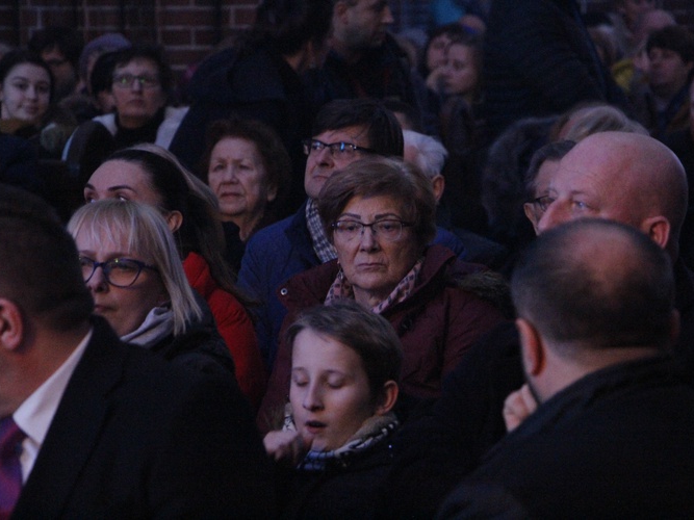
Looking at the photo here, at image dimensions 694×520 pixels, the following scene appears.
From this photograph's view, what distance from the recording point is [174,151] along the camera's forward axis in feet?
40.3

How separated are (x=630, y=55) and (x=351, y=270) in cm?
1365

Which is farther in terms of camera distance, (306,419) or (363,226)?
(363,226)

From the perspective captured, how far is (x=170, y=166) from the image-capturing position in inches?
346

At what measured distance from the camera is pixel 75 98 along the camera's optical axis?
15.8 m

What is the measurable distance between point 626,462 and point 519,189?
7577mm

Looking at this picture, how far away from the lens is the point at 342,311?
274 inches

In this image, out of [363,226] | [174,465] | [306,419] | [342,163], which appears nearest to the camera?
[174,465]

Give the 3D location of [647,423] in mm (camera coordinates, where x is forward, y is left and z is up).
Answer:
(4228, -506, -276)

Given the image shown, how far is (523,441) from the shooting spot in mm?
4365

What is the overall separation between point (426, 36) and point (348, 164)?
1336 centimetres

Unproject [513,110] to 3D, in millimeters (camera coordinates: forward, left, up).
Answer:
(13596, -900, 807)

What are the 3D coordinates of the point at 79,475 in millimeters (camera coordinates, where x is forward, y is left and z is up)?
(4777, 507, -410)

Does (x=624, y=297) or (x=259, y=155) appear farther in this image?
(x=259, y=155)

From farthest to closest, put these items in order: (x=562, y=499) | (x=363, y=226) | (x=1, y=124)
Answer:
(x=1, y=124), (x=363, y=226), (x=562, y=499)

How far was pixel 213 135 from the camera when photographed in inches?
450

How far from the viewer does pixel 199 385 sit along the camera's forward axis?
498 centimetres

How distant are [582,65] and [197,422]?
8.42 meters

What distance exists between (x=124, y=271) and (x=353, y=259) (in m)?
1.23

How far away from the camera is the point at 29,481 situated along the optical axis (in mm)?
4738

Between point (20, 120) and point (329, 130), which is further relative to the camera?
point (20, 120)

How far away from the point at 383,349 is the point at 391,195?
129 centimetres

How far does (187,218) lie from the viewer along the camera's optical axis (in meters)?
8.61
